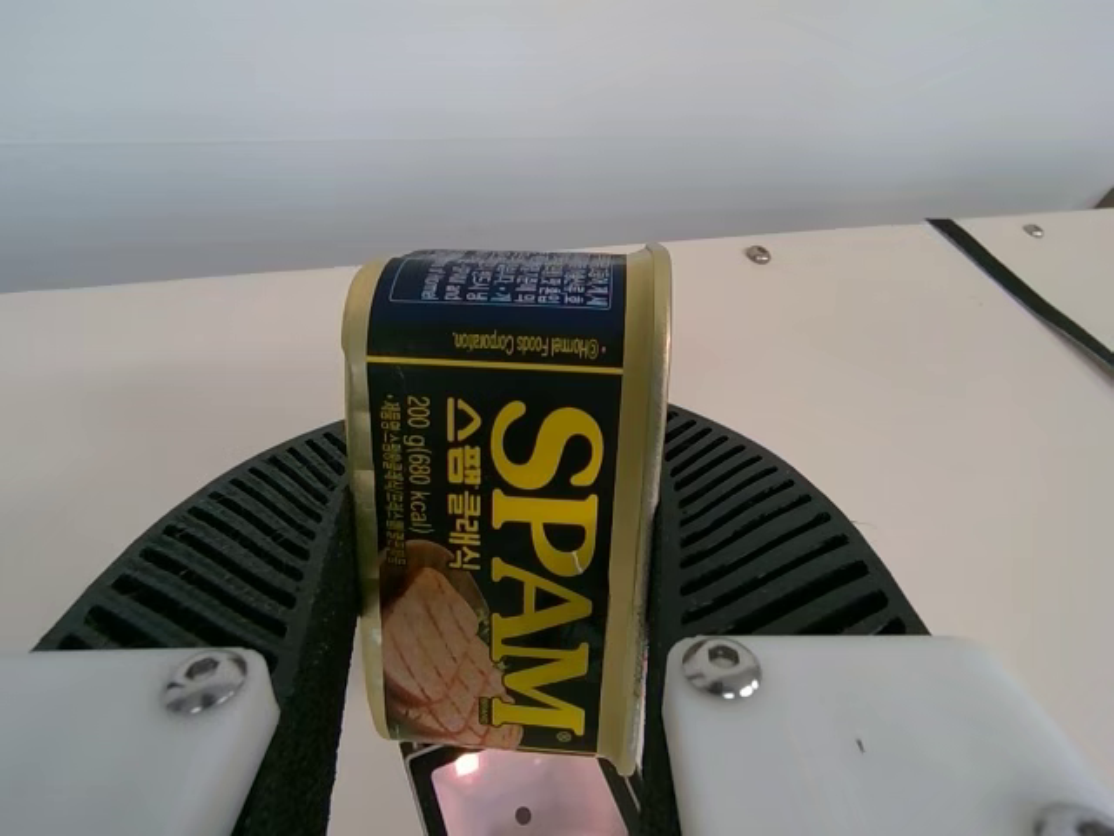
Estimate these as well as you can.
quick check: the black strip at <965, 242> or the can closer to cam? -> can
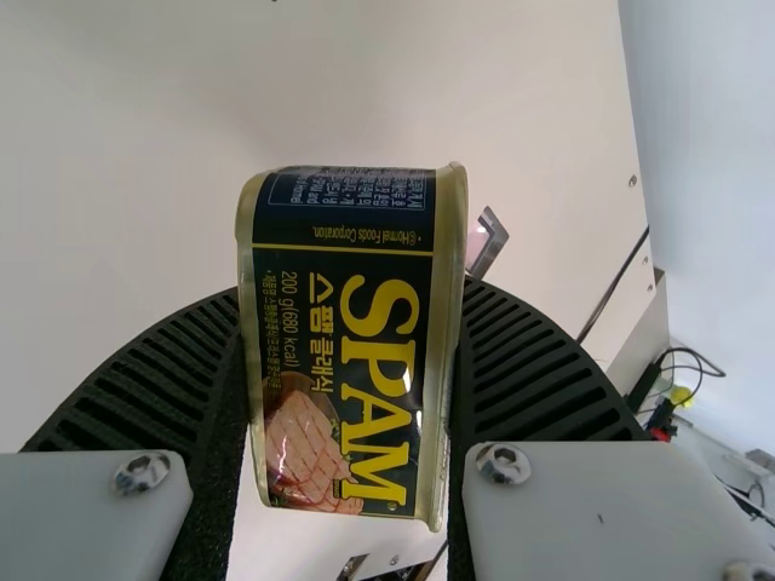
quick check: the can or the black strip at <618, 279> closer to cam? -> can
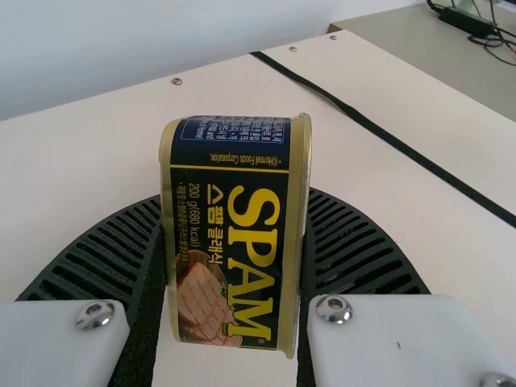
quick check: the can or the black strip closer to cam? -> can
